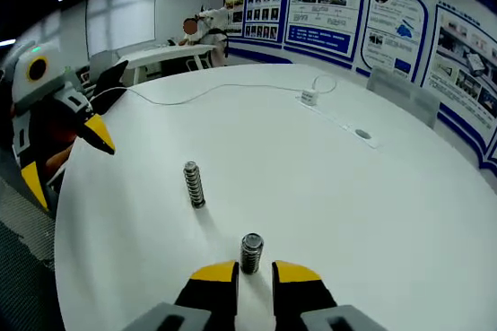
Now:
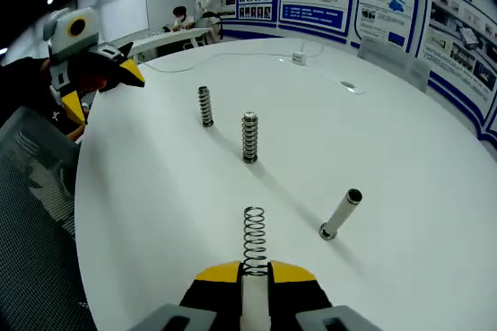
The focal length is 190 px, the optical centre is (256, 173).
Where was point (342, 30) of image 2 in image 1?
[348, 54]
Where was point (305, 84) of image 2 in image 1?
[317, 137]
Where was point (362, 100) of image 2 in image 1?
[379, 156]
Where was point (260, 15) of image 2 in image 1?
[266, 35]
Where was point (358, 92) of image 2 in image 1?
[374, 145]
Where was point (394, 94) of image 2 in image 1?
[408, 141]
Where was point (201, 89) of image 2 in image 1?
[190, 168]
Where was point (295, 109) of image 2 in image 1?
[307, 182]
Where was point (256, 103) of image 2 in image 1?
[260, 170]
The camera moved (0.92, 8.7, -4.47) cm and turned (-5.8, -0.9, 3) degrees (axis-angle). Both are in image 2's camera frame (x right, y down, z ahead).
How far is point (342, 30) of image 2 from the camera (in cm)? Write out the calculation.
Match in image 1: (348, 54)
Lens distortion: too large to triangulate
Depth: about 158.1 cm
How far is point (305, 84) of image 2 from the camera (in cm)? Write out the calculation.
Match in image 1: (317, 137)
Lens distortion: too large to triangulate
Depth: about 37.8 cm
